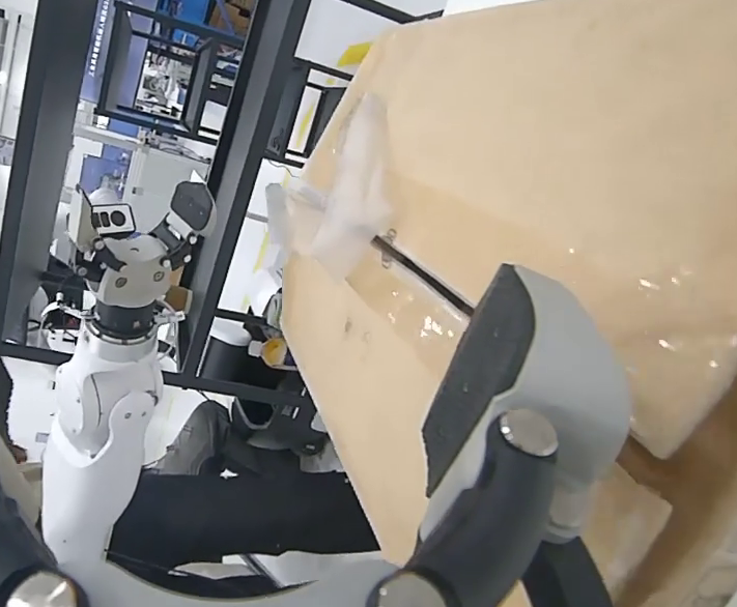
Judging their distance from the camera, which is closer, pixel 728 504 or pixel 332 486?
pixel 728 504

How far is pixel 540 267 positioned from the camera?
7.00 inches

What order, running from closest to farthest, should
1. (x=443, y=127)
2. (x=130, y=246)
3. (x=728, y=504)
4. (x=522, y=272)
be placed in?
(x=522, y=272) < (x=728, y=504) < (x=443, y=127) < (x=130, y=246)

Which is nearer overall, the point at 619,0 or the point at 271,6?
the point at 619,0

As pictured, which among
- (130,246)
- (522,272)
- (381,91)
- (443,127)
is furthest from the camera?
(130,246)

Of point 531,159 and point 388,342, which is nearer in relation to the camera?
point 531,159

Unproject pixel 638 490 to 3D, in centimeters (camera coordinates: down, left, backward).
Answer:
(4.7, -6.5, -14.4)

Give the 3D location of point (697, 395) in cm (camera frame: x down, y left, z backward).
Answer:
(2.1, -7.3, -13.1)

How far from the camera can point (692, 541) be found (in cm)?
14.2

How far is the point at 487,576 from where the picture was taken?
6.9 cm

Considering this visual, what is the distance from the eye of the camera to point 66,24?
2.089ft

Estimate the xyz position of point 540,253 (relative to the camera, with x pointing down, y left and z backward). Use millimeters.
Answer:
(-15, -55, -179)

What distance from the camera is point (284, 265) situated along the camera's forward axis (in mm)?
427

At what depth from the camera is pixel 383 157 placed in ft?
0.943

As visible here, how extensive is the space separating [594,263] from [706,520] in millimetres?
67

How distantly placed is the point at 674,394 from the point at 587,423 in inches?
2.46

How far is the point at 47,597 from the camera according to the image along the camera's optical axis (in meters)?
0.052

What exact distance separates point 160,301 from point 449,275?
34.2cm

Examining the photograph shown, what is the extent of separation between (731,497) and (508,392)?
0.088 meters

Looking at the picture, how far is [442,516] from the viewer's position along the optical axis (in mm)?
79

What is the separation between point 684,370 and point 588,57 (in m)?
0.107

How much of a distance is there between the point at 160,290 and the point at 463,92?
0.332 metres

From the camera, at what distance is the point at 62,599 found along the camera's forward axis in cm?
5.2
